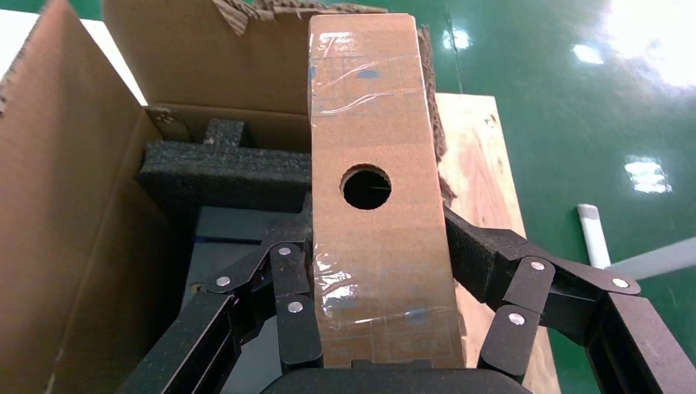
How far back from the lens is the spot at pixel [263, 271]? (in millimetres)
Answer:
111 mm or so.
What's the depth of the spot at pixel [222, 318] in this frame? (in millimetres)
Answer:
Approximately 91 mm.
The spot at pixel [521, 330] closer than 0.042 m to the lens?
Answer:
no
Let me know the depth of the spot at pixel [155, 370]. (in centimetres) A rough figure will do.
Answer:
7 cm from the camera.
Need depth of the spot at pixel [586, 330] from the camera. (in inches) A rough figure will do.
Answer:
4 in from the camera.
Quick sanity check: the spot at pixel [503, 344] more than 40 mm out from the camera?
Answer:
yes
